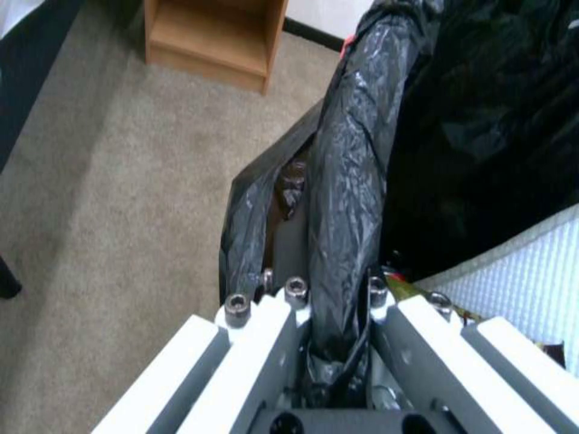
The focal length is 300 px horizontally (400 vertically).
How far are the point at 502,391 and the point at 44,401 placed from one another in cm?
64.9

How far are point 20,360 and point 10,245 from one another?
17.6 centimetres

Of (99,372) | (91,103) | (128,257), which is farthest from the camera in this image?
(91,103)

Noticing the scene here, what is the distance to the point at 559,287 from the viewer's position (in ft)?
0.58

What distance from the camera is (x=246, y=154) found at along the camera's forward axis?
0.88 metres

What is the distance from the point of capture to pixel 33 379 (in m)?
0.49

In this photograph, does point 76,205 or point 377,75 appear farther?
point 76,205

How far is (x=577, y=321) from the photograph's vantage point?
0.561ft

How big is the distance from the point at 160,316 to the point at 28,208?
321 mm

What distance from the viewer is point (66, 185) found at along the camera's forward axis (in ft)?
2.13

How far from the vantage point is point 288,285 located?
97mm

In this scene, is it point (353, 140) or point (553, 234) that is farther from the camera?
point (553, 234)

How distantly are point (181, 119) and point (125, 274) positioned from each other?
15.42 inches

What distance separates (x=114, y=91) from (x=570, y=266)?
3.146 ft

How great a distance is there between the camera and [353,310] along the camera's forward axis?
8.9 cm

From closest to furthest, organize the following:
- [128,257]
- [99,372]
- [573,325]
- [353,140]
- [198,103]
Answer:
[353,140]
[573,325]
[99,372]
[128,257]
[198,103]

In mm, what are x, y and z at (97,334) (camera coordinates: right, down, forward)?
(-362, 169, 548)

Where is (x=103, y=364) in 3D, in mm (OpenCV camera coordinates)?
(-339, 205, 530)

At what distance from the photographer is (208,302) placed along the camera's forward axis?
65.1 cm

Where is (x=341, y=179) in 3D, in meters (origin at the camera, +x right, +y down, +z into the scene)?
(0.018, -0.009, 0.098)

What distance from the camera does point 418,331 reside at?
76mm

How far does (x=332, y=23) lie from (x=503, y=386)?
1395 mm

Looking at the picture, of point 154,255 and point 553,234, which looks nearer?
point 553,234
